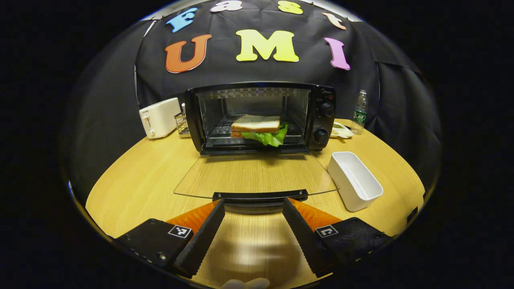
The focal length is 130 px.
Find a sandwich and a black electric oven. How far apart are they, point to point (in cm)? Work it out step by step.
Sandwich: pixel (258, 127), depth: about 26.6 cm
Black electric oven: pixel (300, 101), depth: about 28.3 cm
Gap across the image: about 13.3 cm
Depth gap = 28.3 - 26.6 = 1.7 cm
Straight-line distance = sqrt(gap across the image^2 + depth gap^2) = sqrt(13.3^2 + 1.7^2) = 13.4 cm
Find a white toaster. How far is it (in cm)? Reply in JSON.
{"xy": [158, 114], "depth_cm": 37.2}
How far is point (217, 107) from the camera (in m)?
0.369
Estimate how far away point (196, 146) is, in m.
0.299
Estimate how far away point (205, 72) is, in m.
0.514
